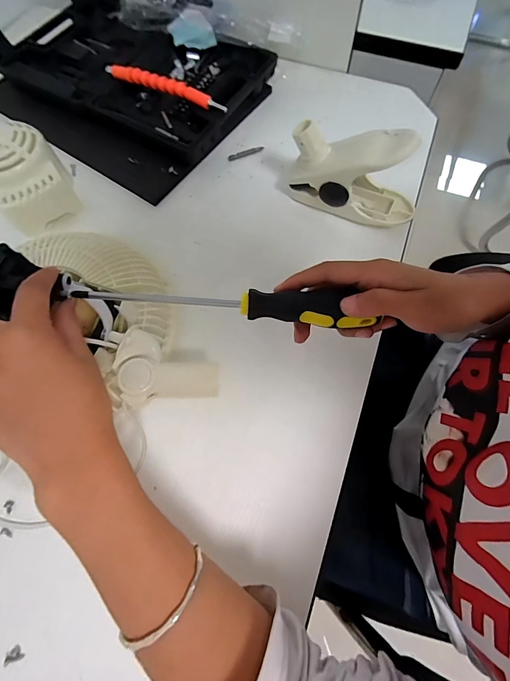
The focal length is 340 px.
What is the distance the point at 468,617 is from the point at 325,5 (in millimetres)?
626

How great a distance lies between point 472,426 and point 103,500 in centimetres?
25.0

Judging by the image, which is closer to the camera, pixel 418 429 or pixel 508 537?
pixel 508 537

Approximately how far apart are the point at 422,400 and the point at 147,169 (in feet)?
1.537

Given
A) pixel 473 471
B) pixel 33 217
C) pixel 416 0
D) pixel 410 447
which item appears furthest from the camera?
pixel 416 0

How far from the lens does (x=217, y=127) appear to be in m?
0.405

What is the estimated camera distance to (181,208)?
400mm

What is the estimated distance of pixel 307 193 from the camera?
0.377 meters

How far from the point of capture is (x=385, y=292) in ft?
0.737

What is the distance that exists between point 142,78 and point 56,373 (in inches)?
15.75

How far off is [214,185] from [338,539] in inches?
18.61

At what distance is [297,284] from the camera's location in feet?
0.834

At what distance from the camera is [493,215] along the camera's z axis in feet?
4.542

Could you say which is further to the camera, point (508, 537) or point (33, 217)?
point (33, 217)

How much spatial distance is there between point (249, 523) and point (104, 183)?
16.09 inches

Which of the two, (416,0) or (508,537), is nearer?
(508,537)

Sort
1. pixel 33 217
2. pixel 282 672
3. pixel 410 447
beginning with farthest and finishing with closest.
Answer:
pixel 410 447, pixel 33 217, pixel 282 672

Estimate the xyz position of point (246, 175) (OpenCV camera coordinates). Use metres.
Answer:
(-0.010, -0.209, 0.412)

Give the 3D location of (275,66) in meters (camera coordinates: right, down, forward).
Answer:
(0.029, -0.383, 0.442)

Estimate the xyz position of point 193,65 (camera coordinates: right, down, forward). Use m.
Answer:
(-0.086, -0.389, 0.450)

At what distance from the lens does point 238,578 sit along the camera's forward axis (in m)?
0.280

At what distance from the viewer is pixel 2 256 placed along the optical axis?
0.755 feet

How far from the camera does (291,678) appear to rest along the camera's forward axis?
20.1 centimetres
